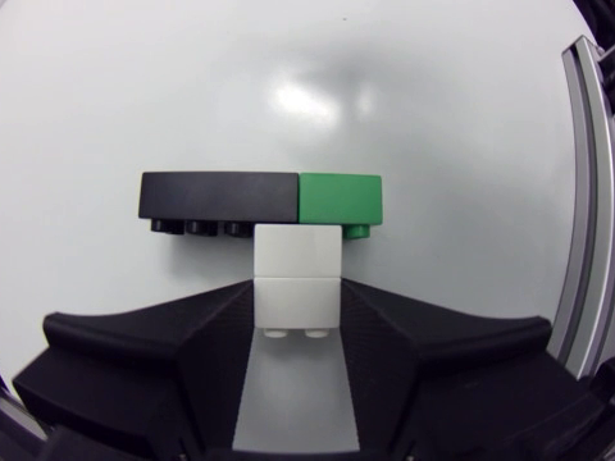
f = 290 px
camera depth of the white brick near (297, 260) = 0.106 m
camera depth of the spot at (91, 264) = 0.134 m
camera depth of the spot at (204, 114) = 0.143 m
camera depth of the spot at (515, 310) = 0.137 m
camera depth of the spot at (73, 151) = 0.140 m
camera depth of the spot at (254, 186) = 0.107 m
